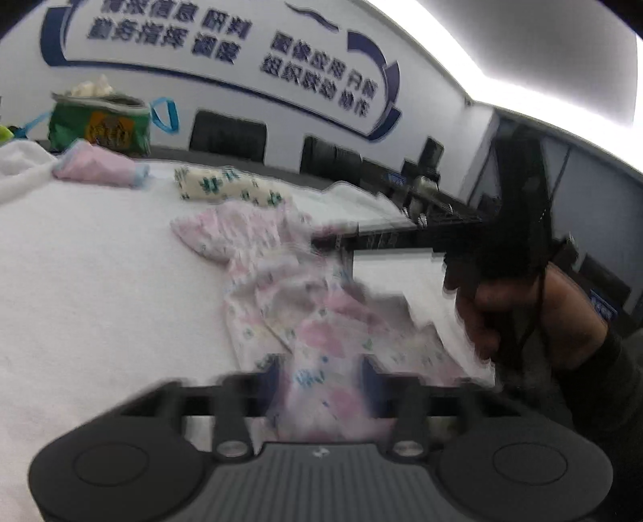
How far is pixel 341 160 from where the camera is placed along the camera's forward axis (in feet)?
6.053

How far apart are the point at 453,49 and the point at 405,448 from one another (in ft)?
13.826

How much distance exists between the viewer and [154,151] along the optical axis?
702 mm

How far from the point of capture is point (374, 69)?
262.9 cm

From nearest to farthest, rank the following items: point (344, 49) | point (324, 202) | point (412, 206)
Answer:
1. point (324, 202)
2. point (412, 206)
3. point (344, 49)

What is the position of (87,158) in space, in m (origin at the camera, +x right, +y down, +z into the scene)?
(-0.378, -0.215, 0.334)

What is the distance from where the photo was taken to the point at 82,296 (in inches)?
6.39

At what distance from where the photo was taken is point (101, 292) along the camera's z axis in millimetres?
176

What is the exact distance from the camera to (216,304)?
0.723 feet

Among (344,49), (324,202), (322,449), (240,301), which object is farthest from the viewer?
(344,49)

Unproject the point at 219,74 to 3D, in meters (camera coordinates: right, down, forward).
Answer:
(-0.880, -1.859, 1.950)

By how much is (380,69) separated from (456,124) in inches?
68.49

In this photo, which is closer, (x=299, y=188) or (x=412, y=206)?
(x=299, y=188)

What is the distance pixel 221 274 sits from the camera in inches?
10.27

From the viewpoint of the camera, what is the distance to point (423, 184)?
1390 mm

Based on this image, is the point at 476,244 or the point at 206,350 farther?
the point at 206,350

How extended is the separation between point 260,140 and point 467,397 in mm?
1859

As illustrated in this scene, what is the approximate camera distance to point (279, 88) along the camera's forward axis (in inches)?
91.28

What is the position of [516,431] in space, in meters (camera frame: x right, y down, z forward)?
(0.048, 0.035, 0.057)

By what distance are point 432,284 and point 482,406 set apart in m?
0.418

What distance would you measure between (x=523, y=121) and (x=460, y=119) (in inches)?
39.82

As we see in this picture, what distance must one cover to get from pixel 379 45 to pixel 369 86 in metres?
0.558

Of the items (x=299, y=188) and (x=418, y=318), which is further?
(x=299, y=188)
